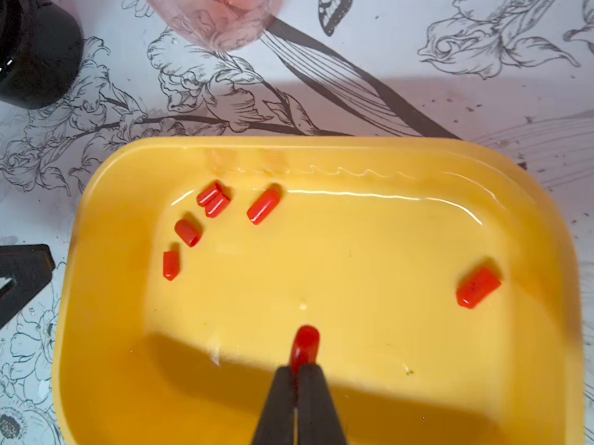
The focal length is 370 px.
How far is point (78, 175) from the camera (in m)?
0.308
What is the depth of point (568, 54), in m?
0.209
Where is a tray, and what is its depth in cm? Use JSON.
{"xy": [351, 252], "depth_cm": 22.6}
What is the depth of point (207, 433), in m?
0.221
